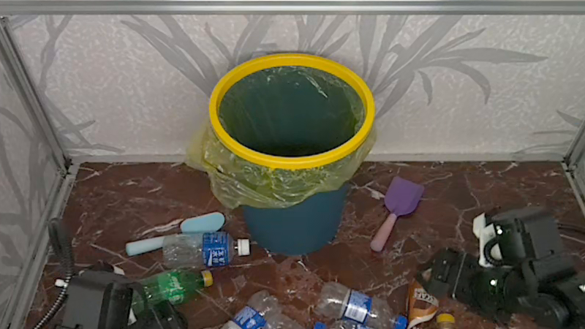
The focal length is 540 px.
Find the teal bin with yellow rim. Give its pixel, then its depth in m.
(287, 131), 1.075 m
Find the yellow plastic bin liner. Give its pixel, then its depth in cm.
(242, 184), 87.9 cm
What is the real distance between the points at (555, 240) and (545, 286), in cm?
6.2
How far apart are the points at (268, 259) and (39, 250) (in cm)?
48.5
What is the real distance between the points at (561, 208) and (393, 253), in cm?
39.8
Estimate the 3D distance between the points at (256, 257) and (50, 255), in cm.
42.5
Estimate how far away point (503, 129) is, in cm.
122.9
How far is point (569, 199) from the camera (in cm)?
117.5
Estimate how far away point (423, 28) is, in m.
1.045
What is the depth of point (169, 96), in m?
1.154
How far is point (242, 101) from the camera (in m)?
0.984
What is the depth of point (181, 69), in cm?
110.2
